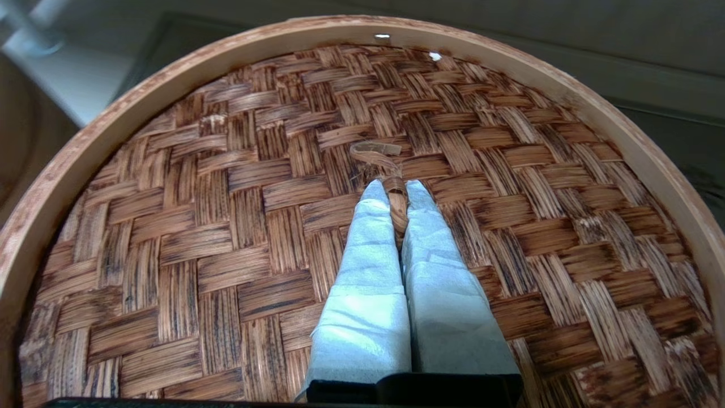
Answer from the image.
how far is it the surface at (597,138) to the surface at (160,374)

approximately 19.1 cm

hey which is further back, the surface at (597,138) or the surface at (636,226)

the surface at (597,138)

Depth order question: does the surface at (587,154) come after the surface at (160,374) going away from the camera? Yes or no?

yes

